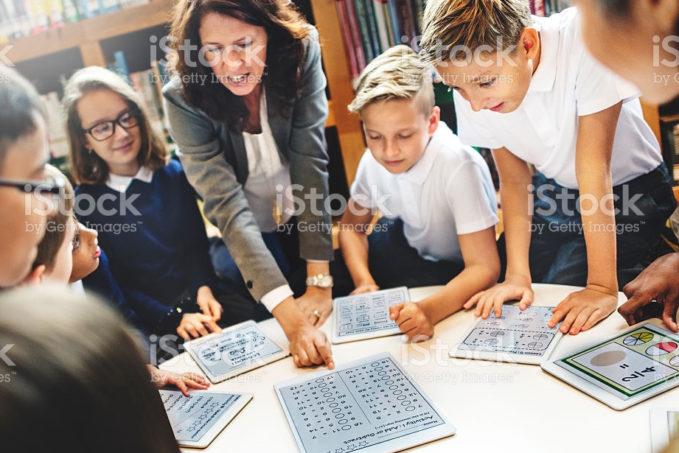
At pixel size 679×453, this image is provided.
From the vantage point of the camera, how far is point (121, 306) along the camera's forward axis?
5.36 feet

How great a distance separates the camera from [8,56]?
2.25 metres

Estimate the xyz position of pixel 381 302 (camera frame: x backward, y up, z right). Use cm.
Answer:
(-136, -18, 10)

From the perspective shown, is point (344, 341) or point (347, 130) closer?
point (344, 341)

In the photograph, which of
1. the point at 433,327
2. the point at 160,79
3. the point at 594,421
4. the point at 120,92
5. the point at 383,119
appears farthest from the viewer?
the point at 160,79

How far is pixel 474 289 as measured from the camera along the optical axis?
1.30 metres

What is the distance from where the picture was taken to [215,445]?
93cm

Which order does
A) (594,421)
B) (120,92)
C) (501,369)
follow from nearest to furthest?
1. (594,421)
2. (501,369)
3. (120,92)

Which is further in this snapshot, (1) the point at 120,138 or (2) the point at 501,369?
(1) the point at 120,138

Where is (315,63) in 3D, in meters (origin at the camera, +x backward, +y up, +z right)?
(-1.56, 0.44, -0.06)

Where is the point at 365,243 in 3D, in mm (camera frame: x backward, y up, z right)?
(-1758, -52, 80)

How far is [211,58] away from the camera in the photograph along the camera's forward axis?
141 centimetres

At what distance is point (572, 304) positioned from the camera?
1119 mm

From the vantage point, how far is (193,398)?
3.53ft

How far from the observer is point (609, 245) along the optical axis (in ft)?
4.10

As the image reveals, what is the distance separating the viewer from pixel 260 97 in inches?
61.5

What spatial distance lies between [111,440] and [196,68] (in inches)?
45.3

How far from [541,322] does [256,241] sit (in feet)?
2.45

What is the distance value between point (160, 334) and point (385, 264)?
2.28ft

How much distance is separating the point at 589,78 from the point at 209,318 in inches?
43.2

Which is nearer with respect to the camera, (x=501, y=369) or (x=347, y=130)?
(x=501, y=369)

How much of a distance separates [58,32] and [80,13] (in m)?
0.12

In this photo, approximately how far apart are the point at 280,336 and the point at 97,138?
92cm
